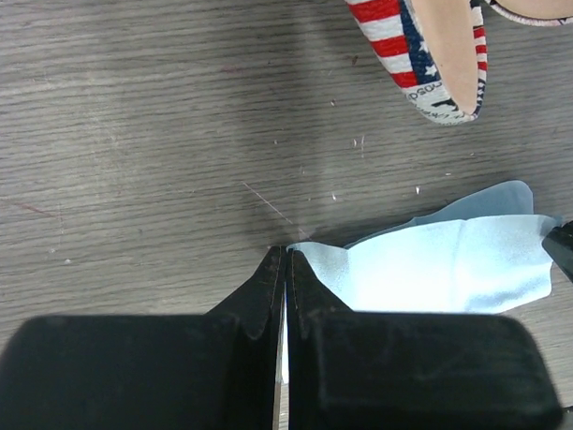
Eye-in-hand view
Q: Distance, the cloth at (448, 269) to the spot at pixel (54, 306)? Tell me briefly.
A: Straight-line distance, the cloth at (448, 269) to the spot at pixel (54, 306): 167 millimetres.
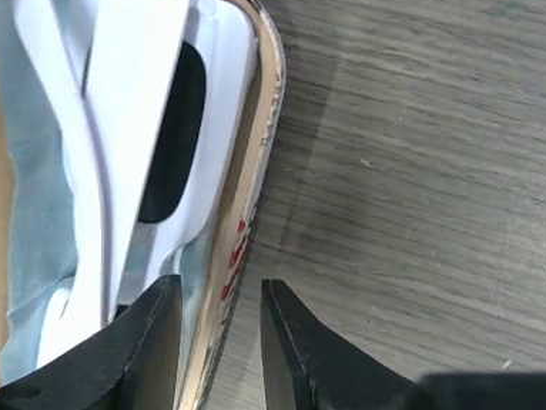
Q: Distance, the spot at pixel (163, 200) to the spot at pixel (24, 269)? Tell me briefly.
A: Straight-line distance, the spot at pixel (163, 200) to the spot at pixel (24, 269): 42 millimetres.
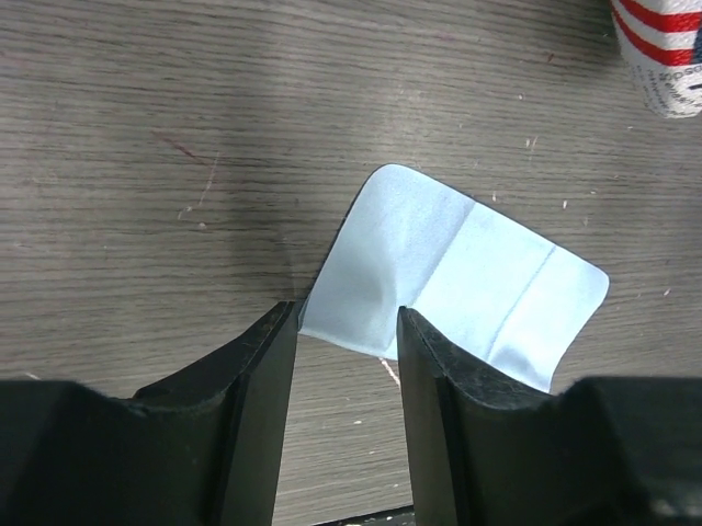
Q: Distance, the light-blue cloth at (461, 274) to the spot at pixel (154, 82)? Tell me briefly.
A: Straight-line distance, the light-blue cloth at (461, 274) to the spot at pixel (154, 82): 124 millimetres.
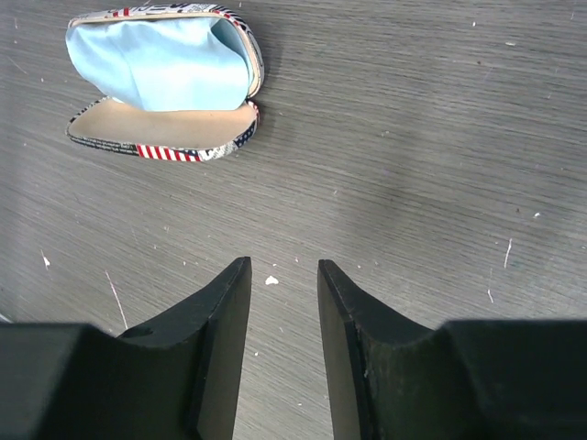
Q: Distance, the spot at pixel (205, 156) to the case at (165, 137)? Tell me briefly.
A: Straight-line distance, the spot at pixel (205, 156) to the case at (165, 137): 44 millimetres.
